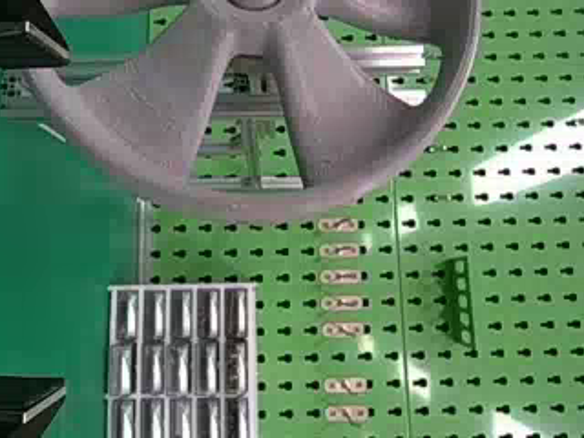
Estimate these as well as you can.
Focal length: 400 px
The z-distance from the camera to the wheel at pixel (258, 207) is 219 millimetres.
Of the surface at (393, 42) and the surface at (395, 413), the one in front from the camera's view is the surface at (395, 413).
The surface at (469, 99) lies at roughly 836 millimetres from the camera.
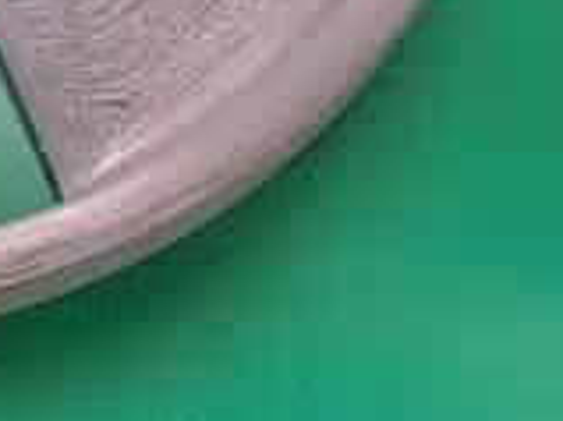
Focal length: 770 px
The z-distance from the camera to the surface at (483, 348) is 209 millimetres.
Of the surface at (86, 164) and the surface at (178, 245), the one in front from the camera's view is the surface at (86, 164).
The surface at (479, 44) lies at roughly 217 millimetres from the camera.
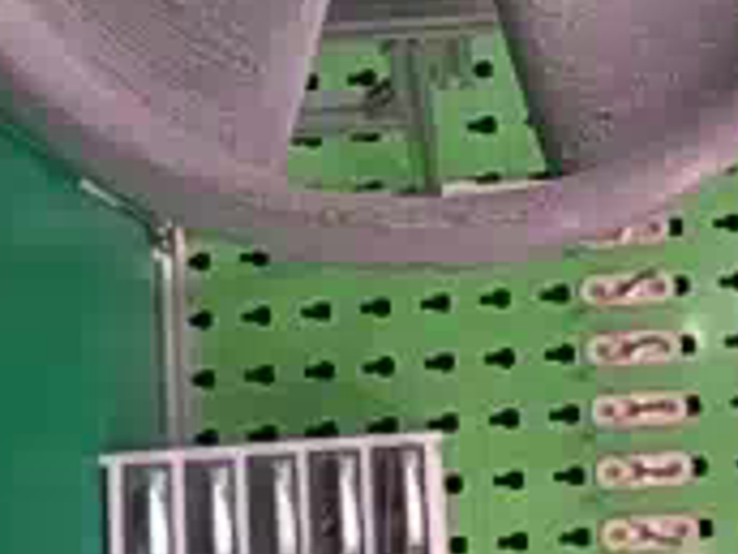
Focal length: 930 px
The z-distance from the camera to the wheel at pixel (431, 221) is 222 millimetres.
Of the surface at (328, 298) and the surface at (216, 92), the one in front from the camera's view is the surface at (216, 92).
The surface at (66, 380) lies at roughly 598 millimetres from the camera.
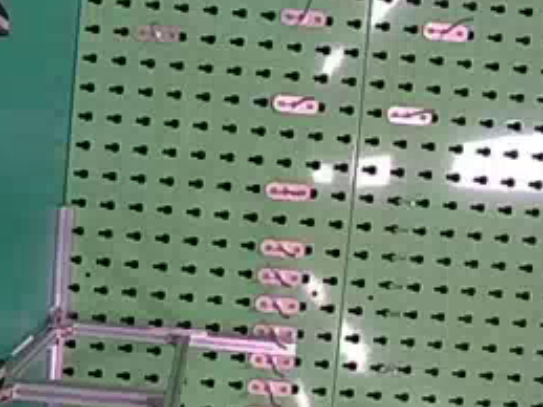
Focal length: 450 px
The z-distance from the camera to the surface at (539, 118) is 843 millimetres.
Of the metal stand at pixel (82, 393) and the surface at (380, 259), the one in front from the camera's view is the metal stand at pixel (82, 393).
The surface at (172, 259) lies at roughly 775 millimetres from the camera.
